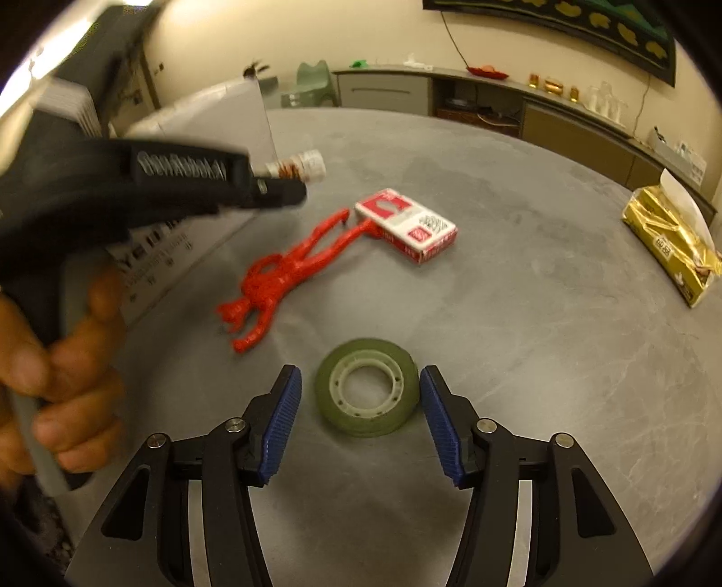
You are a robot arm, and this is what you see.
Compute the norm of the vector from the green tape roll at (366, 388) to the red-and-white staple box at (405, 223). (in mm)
108 millimetres

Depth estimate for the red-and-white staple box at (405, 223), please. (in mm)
176 millimetres

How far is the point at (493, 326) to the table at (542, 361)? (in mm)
34 millimetres

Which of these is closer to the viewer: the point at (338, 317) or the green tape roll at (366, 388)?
the green tape roll at (366, 388)

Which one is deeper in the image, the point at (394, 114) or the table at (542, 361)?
the point at (394, 114)

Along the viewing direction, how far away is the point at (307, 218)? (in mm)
218 millimetres

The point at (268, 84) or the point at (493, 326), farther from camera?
the point at (268, 84)

